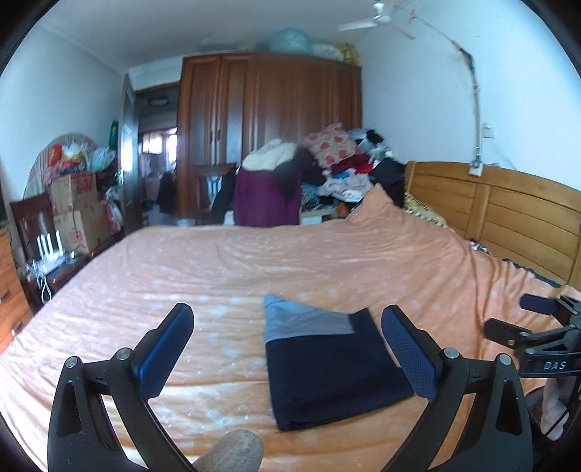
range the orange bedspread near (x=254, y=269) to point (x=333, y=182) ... 1195 mm
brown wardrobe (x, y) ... (x=272, y=127)
